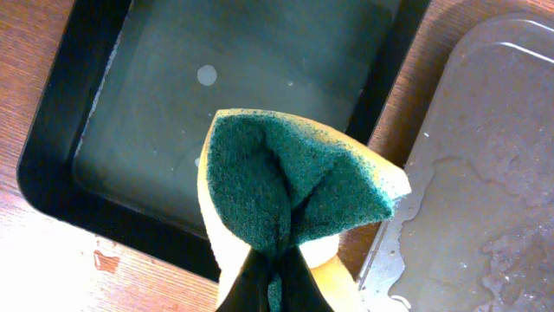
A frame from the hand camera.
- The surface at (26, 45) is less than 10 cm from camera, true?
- No.
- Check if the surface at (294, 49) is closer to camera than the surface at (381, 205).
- No.
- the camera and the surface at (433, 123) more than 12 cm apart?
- Yes.
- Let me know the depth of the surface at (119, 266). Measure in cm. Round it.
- That's 21 cm.
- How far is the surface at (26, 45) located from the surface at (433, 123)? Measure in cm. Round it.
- I get 30 cm.
